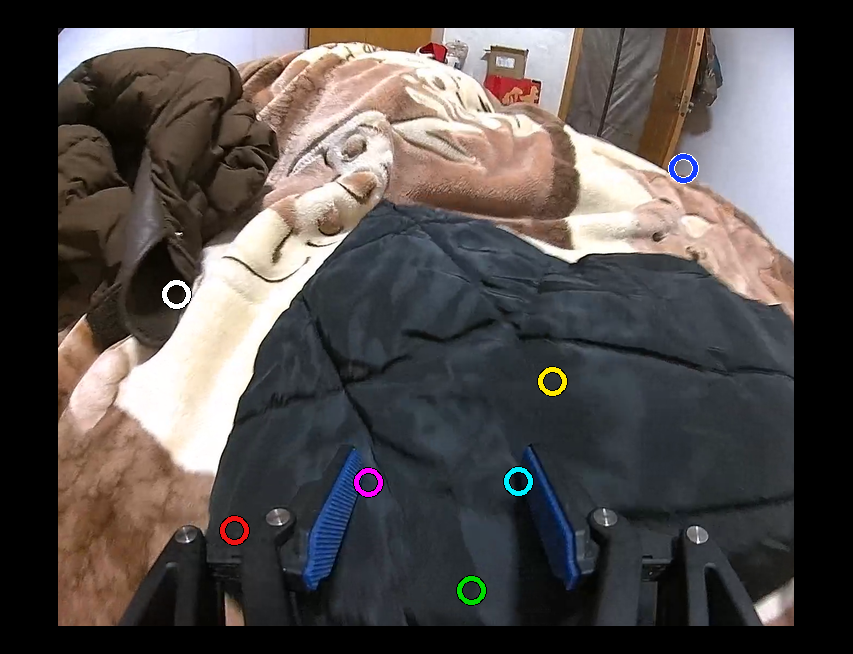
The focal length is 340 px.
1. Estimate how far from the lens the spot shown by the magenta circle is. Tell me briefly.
Roughly 0.106 meters.
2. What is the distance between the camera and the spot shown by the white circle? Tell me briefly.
Roughly 0.262 meters from the viewpoint.
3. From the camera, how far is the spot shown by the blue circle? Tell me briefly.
Depth: 1.754 meters.
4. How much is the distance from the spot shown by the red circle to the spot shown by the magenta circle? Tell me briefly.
Looks like 0.056 meters.
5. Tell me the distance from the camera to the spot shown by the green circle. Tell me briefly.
About 0.076 meters.
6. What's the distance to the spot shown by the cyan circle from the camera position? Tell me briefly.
0.101 meters or so.
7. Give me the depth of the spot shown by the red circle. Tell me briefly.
Roughly 0.090 meters.
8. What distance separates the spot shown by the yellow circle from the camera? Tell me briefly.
0.122 meters from the camera.
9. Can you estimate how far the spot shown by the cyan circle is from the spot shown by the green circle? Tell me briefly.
About 0.041 meters.
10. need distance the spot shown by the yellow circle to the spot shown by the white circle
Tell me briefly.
0.332 meters
